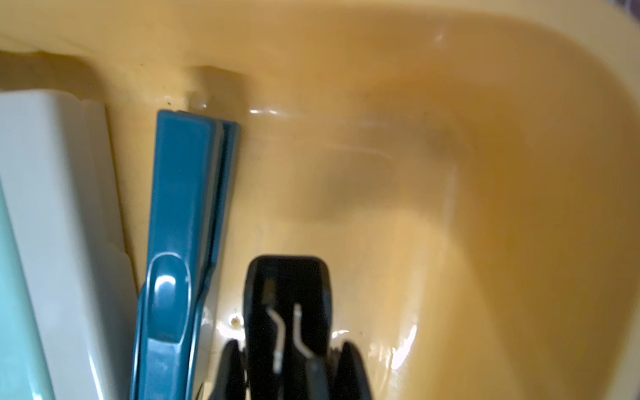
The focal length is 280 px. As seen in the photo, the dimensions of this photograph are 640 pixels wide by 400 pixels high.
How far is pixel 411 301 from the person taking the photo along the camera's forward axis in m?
0.147

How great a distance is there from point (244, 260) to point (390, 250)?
7.1 centimetres

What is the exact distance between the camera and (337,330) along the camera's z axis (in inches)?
5.86

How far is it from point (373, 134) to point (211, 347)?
0.419 feet

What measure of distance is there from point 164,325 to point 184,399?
3.5 cm

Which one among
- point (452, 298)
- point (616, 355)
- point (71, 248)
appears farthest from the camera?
point (452, 298)

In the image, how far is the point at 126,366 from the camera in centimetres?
11.9

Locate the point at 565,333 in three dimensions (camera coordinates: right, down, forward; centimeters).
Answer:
(6.6, 3.4, 8.6)

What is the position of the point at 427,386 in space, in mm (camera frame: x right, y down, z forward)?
(53, 87, 150)

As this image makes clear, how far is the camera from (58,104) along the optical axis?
0.088 m

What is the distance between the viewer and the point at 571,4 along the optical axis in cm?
5.7

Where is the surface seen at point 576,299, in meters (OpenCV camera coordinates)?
(0.066, 0.024, 0.084)

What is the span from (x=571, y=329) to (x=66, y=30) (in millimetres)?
161

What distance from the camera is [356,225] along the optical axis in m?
0.137

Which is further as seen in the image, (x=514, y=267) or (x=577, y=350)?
(x=514, y=267)

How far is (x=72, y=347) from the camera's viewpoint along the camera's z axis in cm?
10.5

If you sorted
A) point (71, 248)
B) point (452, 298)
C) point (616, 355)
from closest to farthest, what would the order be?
point (616, 355)
point (71, 248)
point (452, 298)

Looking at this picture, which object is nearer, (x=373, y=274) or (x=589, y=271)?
(x=589, y=271)

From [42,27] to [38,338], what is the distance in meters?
0.113

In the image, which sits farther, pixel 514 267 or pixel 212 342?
pixel 212 342

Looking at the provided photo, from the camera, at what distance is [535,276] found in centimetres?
9.5

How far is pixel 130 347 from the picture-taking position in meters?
0.122

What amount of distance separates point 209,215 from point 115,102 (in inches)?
2.64
